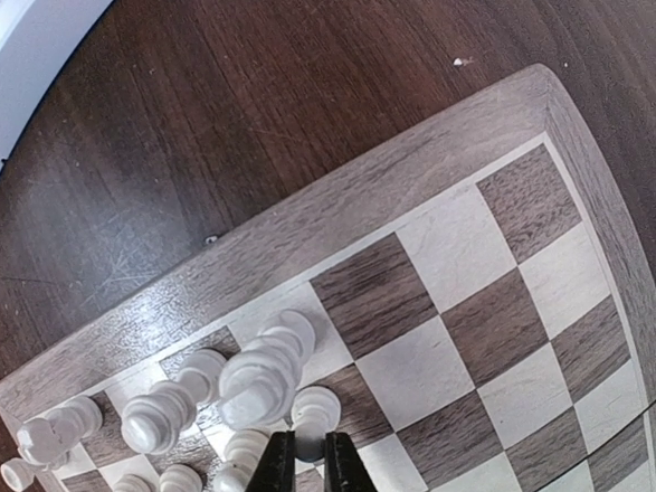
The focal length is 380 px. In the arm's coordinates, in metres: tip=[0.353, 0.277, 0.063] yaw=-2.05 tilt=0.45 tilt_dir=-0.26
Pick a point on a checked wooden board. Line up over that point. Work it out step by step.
Checked wooden board: pixel (466, 267)
Going straight down, the gripper lands at: (310, 450)
Error right in the picture ≈ 0.048 m
Error up in the picture ≈ 0.047 m
Picture right, in the arm's axes = (cos(yaw), sin(yaw)) = (cos(-2.05), sin(-2.05)) = (-0.461, -0.887)
Picture up, in the arm's axes = (-sin(yaw), cos(yaw)) = (0.887, -0.461)
Move = error right × picture right + error up × picture up = 0.048 × (-0.461, -0.887) + 0.047 × (0.887, -0.461) = (0.020, -0.064) m
Target = tip + move = (0.353, 0.277) + (0.020, -0.064) = (0.373, 0.213) m
Length of the move = √(0.020² + (-0.064)²) = 0.067 m
Lined up before the move (within 0.02 m)? 0.067 ≥ 0.02, so no
